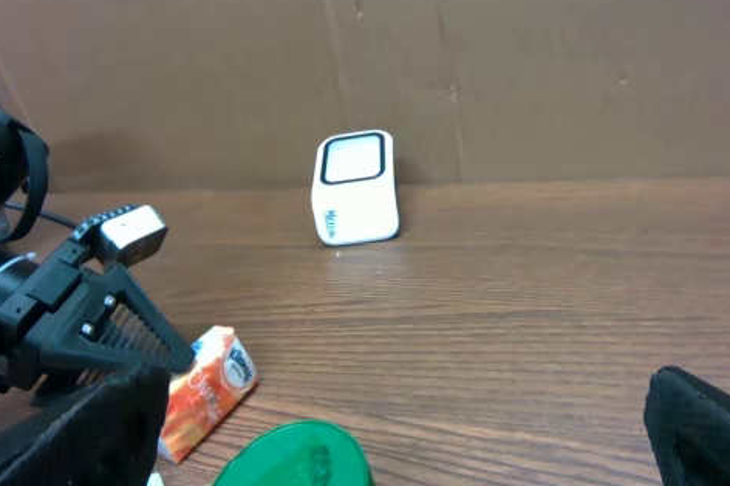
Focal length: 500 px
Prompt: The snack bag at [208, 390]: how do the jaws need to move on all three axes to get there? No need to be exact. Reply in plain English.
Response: The gripper-frame move from the fingertips to the snack bag is 13 centimeters to the left, 18 centimeters down and 18 centimeters forward.

